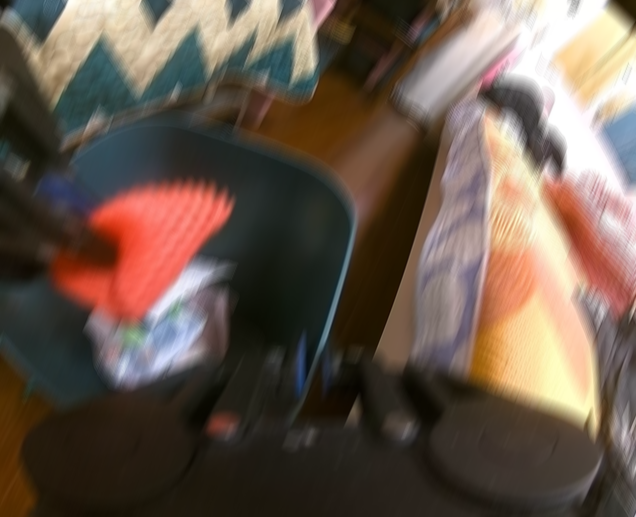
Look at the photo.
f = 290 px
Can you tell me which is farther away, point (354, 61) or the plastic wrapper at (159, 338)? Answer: Point (354, 61), by depth.
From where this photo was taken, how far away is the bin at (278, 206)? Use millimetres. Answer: The depth is 222 millimeters.
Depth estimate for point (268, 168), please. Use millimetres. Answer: I'd estimate 209 millimeters.
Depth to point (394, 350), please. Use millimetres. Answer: Depth: 313 millimeters.
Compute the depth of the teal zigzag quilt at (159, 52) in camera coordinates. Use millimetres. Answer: 249 millimeters from the camera.
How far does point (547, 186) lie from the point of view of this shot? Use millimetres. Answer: It's about 585 millimeters away.
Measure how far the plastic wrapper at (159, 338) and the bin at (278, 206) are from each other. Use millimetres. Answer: 165 millimeters
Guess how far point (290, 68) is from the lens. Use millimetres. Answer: About 528 millimeters.
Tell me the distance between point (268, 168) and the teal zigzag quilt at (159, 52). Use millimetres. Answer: Somewhere around 244 millimeters.
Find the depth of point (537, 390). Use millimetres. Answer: Around 143 millimeters.
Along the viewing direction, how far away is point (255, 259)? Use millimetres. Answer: Close to 260 millimeters.
